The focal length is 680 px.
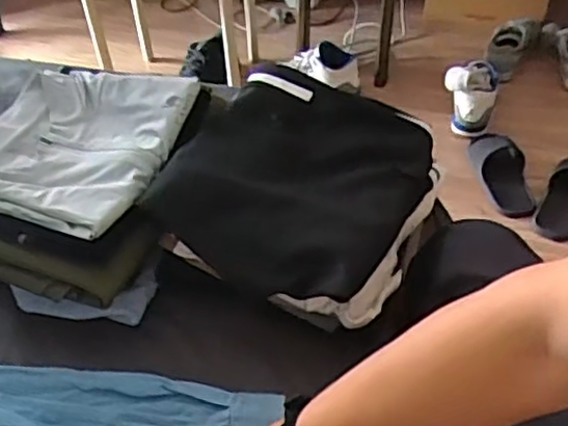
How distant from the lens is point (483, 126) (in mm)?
1638

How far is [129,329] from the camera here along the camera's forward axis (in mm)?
761

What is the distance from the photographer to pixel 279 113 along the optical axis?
80.9cm

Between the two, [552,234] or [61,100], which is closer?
[61,100]

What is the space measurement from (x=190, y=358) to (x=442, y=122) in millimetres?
1151

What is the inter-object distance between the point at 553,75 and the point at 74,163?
4.733 feet

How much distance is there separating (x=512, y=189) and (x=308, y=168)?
0.889 m

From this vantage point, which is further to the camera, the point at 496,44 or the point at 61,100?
the point at 496,44

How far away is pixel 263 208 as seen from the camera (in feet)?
2.317

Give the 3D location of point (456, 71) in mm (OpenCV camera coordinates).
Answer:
(387, -319, 1554)

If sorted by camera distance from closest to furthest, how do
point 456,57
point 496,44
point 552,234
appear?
point 552,234
point 496,44
point 456,57

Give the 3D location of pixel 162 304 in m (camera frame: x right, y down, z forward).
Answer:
(-0.140, 0.106, 0.779)

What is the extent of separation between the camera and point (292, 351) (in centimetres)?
71.3

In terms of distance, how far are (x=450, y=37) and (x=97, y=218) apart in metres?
1.605

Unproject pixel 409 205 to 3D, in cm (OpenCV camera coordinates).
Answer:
(13.2, -0.8, 72.6)

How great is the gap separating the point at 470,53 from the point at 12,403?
1.725 metres

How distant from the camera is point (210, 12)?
226.5 centimetres

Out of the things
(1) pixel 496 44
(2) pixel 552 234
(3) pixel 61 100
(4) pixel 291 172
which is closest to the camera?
(4) pixel 291 172

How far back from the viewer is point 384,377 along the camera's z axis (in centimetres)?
45.9

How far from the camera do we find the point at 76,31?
2.297 meters

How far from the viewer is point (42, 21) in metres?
2.412

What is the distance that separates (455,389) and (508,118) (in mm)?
1372

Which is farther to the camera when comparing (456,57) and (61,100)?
(456,57)
